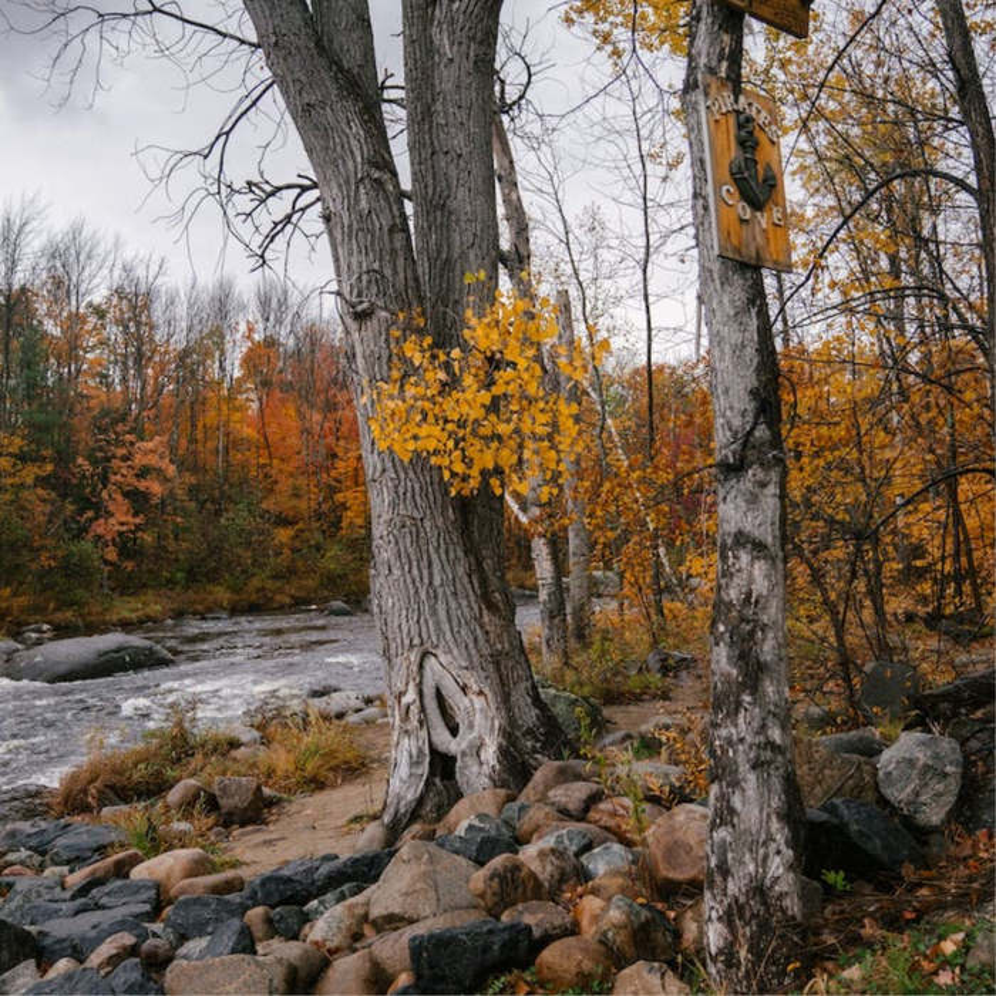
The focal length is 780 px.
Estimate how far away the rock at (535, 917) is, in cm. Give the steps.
Opposite edges: (500, 920), (573, 920)
Actual size ≈ 29.6 cm
Apparent size = 573 − 500 = 73 px
Distance from the camera = focal length × actual size / apparent size = 780 × 29.6 / 73 = 316.3 cm
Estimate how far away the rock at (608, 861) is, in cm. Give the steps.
Opposite edges: (581, 865), (636, 853)
Actual size ≈ 26.5 cm
Apparent size = √((636 − 581)² + (865 − 853)²) = 56 px
Distance from the camera = focal length × actual size / apparent size = 780 × 26.5 / 56 = 369.1 cm
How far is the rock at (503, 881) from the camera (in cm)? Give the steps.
Opposite edges: (474, 895), (535, 872)
Actual size ≈ 29.2 cm
Apparent size = √((535 − 474)² + (895 − 872)²) = 65 px
Distance from the camera = focal length × actual size / apparent size = 780 × 29.2 / 65 = 350.4 cm
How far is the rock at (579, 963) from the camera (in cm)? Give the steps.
Opposite edges: (533, 967), (614, 967)
Actual size ≈ 29.7 cm
Apparent size = 614 − 533 = 81 px
Distance from the camera = focal length × actual size / apparent size = 780 × 29.7 / 81 = 286.0 cm
